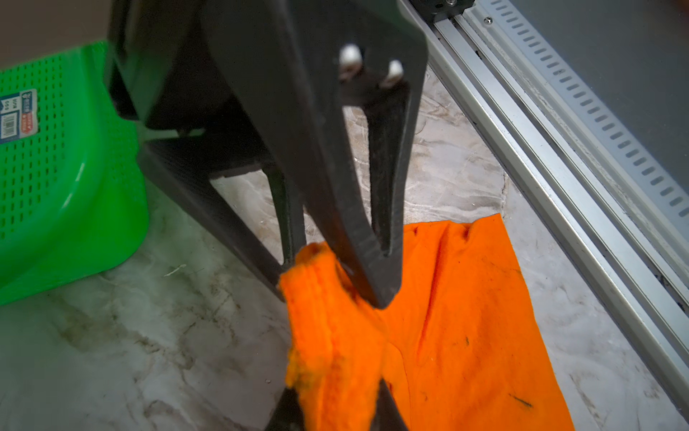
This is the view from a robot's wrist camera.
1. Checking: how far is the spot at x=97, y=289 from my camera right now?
185 mm or so.
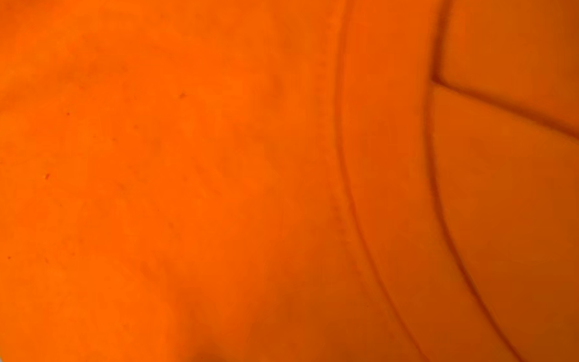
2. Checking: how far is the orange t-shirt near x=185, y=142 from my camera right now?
111 mm or so.
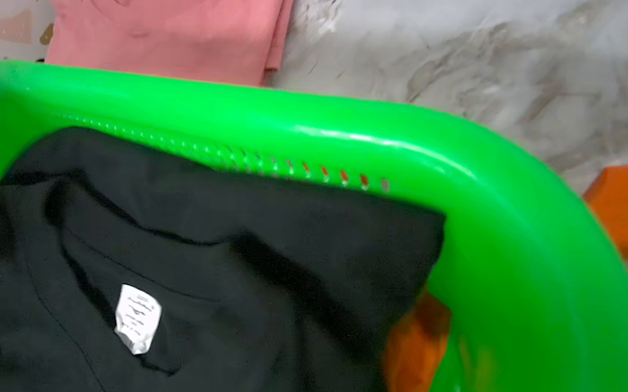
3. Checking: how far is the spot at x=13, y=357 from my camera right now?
193 mm or so.
